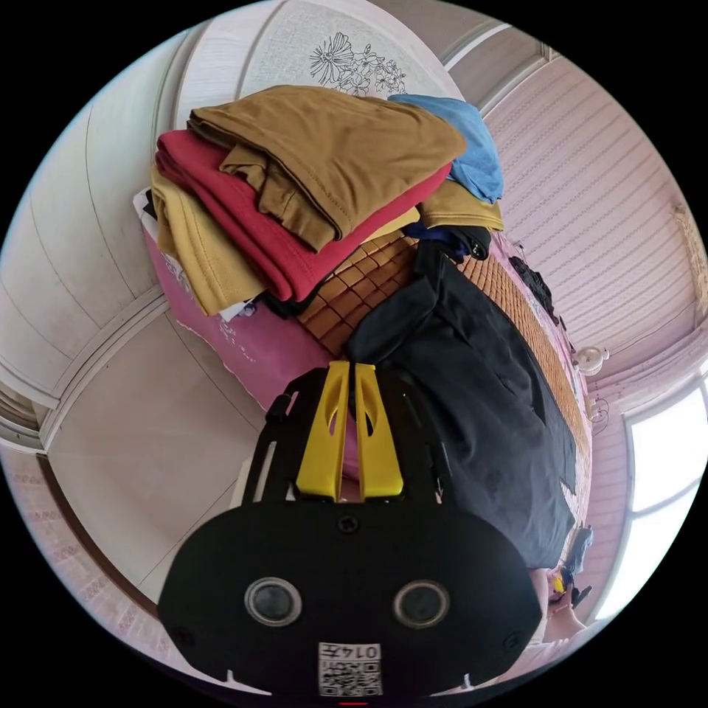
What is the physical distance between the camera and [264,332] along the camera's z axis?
0.274 metres

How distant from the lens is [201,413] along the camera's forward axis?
70.0 cm

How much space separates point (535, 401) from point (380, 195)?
0.606 m

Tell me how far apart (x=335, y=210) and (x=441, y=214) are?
1.214 feet

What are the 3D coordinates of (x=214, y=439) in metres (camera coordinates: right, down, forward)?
(-0.567, 0.318, 0.688)

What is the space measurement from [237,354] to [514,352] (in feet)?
2.245

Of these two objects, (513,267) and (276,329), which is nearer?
(276,329)

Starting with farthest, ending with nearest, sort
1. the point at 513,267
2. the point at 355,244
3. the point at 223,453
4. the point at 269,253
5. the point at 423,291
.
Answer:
the point at 513,267 → the point at 223,453 → the point at 423,291 → the point at 355,244 → the point at 269,253

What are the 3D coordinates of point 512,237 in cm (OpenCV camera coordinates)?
(177.8, -139.8, 169.7)

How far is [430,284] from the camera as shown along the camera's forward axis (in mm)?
370

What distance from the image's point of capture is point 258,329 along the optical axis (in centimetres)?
27.5

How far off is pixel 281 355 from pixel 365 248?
0.269 metres

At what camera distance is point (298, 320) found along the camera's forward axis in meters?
0.269

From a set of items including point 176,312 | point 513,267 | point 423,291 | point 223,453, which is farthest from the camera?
point 513,267

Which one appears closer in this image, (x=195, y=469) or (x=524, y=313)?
(x=195, y=469)

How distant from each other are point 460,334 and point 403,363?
0.488 feet

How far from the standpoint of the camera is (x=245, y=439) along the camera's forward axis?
742 mm

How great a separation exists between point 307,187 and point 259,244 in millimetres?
73

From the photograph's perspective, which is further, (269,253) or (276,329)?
(276,329)

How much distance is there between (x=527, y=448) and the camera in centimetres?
30.2

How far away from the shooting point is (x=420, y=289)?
0.335 meters

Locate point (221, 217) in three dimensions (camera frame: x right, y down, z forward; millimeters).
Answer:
(-131, -139, 148)

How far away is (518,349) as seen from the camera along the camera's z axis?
19.59 inches
